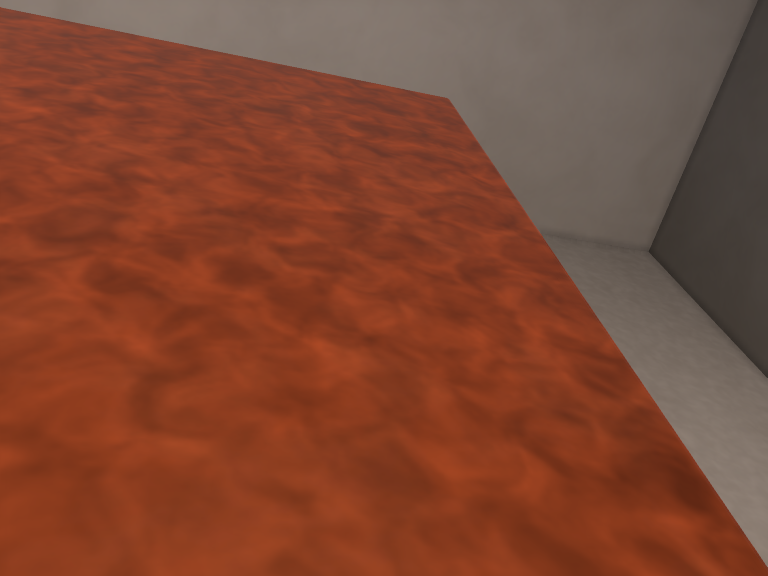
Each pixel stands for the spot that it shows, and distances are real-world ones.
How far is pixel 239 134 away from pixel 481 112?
7.275ft

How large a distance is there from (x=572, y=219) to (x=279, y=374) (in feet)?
9.951

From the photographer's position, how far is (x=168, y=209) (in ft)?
2.580

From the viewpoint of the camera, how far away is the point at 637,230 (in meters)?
3.478

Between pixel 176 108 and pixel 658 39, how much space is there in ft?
8.378

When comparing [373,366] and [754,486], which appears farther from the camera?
[754,486]

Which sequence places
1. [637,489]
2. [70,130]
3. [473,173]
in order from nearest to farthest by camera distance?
[637,489] → [70,130] → [473,173]

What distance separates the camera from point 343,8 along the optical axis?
112.48 inches

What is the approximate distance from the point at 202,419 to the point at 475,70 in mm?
2764

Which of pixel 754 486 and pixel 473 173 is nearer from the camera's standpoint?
pixel 473 173

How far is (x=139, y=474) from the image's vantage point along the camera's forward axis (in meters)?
0.447

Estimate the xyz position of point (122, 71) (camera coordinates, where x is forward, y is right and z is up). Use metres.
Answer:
(1.214, -0.440, 0.365)

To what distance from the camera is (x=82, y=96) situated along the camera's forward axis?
1.055 m

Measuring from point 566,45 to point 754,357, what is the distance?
1.455m

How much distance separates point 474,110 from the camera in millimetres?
3110

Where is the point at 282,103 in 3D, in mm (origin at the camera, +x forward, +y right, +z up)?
(1259, -177, 322)

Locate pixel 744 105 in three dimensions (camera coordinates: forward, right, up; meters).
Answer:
(2.986, 1.494, 0.756)

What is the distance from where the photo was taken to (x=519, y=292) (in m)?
0.799

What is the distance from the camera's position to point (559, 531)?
48.5cm

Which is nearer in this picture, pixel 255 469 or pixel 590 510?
pixel 255 469

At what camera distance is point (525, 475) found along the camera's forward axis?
1.731 ft

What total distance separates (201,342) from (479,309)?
293 mm

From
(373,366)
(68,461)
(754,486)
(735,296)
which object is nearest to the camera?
(68,461)
